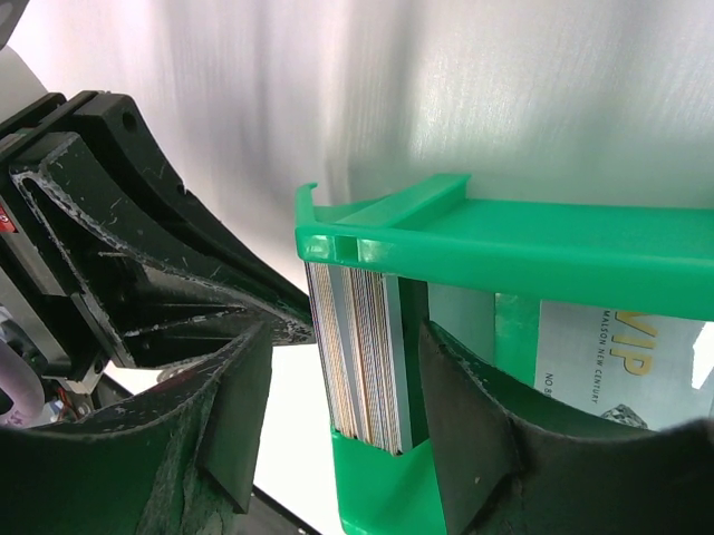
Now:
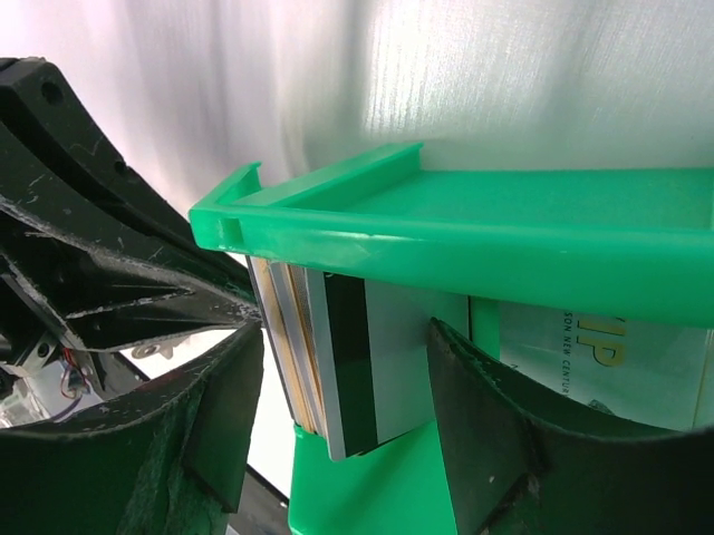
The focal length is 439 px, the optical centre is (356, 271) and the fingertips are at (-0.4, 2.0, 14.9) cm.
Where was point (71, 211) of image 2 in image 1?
[143, 231]
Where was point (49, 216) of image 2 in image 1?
[126, 236]
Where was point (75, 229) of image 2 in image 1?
[147, 248]
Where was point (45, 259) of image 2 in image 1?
[110, 278]
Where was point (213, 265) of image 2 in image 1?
[265, 284]
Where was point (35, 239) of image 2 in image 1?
[106, 258]
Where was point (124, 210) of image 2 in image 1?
[187, 229]
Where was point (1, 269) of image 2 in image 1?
[73, 288]
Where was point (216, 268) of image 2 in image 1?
[268, 286]
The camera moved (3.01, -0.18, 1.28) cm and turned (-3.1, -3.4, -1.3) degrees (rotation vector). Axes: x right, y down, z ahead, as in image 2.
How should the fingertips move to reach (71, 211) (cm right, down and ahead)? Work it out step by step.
Match in image 1: (143, 231)
Lens distortion: small
With the camera's turn undone = (143, 231) rotated by (3.1, 3.4, 1.3) degrees = (174, 204)
Disparity in x = 174 - 71 = 103 px
Pixels from centre = 174 - 356 = -182 px
Depth = (focal length * move right - pixels from centre * move ahead) / disparity = (439 * 3.01 - (-182) * 1.28) / 103 = (1321.39 - (-232.96)) / 103 = 1554.35 / 103 = 15.1 cm
Right of the camera ≈ -10.0 cm
Down from the camera ≈ -2.1 cm
Offset = (right, down, depth) - fingertips = (-10.0, -2.1, 15.1) - (-0.4, 2.0, 14.9) = (-9.6, -4.1, 0.2) cm
Between the fingers? no
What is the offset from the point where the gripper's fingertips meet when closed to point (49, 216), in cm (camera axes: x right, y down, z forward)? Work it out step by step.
Match in image 1: (126, 236)
Lens distortion: small
With the camera's turn undone = (126, 236) rotated by (3.1, 3.4, 1.3) degrees = (158, 208)
Disparity in x = 158 - 49 = 109 px
Pixels from centre = 158 - 356 = -198 px
Depth = (focal length * move right - pixels from centre * move ahead) / disparity = (439 * 3.01 - (-198) * 1.28) / 109 = (1321.39 - (-253.44)) / 109 = 1574.83 / 109 = 14.4 cm
Right of the camera = (x - centre x) * depth / focal length = (49 - 356) * 14.4 / 439 = -10.1 cm
Down from the camera = (y - centre y) * depth / focal length = (216 - 271) * 14.4 / 439 = -1.8 cm
Offset = (right, down, depth) - fingertips = (-10.1, -1.8, 14.4) - (-0.4, 2.0, 14.9) = (-9.7, -3.8, -0.5) cm
Between the fingers? no
